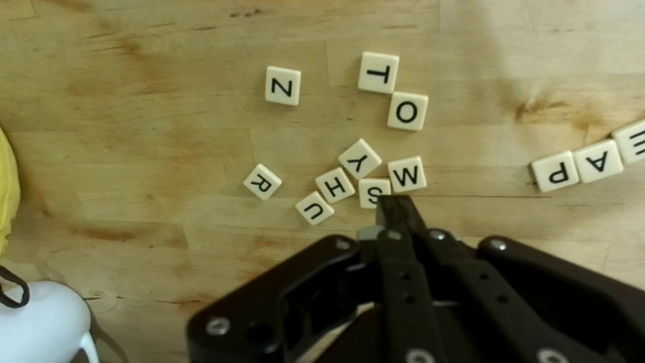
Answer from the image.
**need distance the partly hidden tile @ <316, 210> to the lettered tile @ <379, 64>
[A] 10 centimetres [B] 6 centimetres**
[A] 10 centimetres

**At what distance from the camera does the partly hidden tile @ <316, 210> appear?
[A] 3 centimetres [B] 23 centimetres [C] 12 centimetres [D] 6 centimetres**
[B] 23 centimetres

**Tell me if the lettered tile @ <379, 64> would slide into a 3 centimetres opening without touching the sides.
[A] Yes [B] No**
[A] Yes

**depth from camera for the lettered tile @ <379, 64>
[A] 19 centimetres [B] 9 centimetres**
[A] 19 centimetres

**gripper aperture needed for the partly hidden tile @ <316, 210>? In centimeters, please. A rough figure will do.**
2 centimetres.

